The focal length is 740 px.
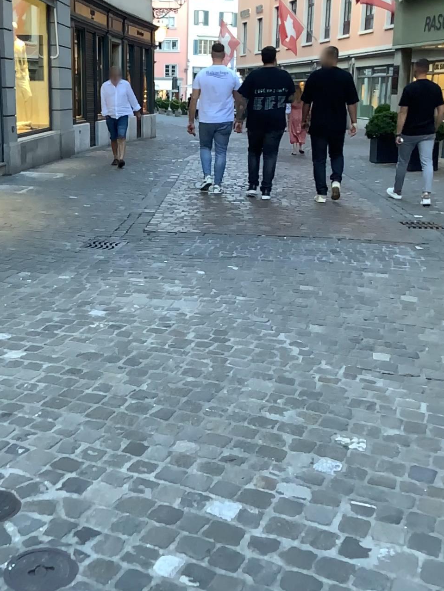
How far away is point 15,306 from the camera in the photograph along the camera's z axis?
413 cm

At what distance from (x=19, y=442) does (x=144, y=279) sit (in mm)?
2238

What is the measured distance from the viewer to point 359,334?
389 cm

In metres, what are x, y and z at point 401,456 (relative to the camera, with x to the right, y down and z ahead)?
(0.62, 0.55, 2.63)

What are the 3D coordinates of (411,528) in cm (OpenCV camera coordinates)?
(54, 67, 221)

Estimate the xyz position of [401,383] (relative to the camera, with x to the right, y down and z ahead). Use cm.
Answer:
(78, 38, 329)

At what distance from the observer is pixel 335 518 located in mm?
2229

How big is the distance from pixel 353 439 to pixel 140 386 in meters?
0.90

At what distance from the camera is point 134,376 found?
322cm

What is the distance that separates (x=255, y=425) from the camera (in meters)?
2.81

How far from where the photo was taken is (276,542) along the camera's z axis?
6.86ft

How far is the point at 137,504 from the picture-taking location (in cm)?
223

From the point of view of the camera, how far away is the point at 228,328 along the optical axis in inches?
153

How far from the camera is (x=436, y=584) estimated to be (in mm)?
1976
